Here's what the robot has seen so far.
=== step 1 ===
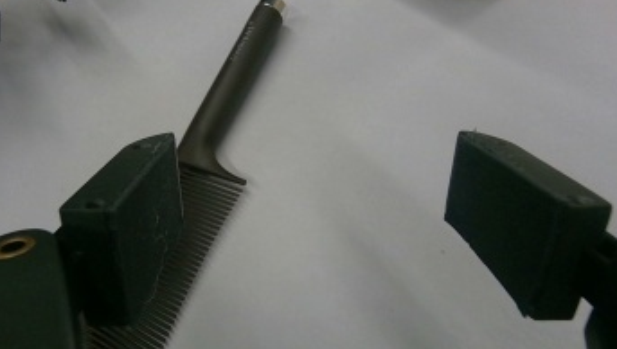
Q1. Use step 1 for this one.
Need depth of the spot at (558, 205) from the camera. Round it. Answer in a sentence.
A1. That's 3 inches.

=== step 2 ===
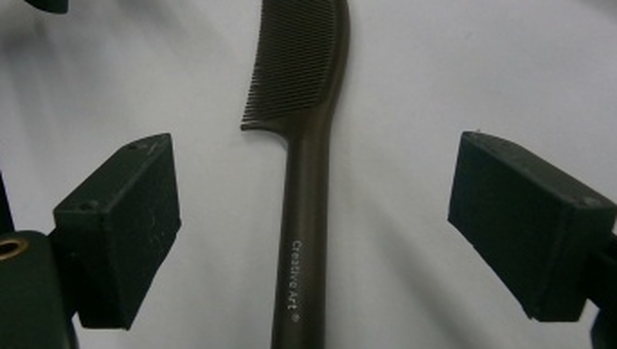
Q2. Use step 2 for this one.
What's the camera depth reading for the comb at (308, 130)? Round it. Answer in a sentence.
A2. The camera is 7 inches from the comb at (308, 130).

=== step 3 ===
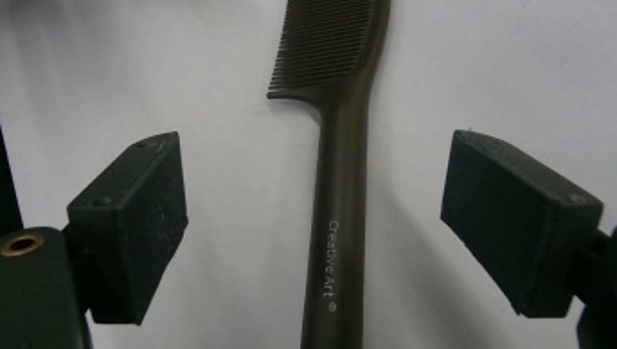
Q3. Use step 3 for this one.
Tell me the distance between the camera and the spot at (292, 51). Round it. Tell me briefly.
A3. About 7 inches from the camera.

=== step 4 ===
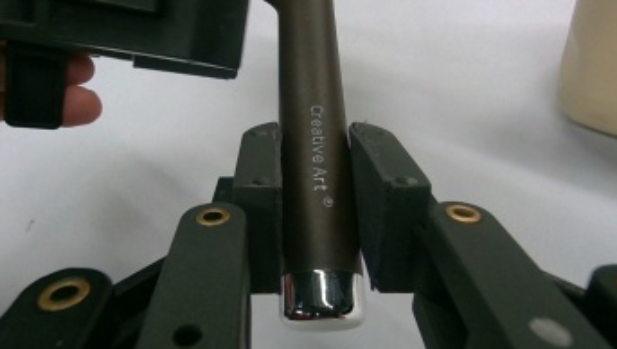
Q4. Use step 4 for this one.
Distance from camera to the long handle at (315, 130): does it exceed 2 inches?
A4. Yes.

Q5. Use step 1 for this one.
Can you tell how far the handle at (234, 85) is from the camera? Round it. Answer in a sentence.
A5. That's 8 inches.

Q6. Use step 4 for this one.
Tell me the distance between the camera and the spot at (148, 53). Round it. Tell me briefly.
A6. 3 inches or so.

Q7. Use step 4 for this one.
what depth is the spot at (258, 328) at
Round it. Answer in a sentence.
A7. The spot at (258, 328) sits about 6 inches away.

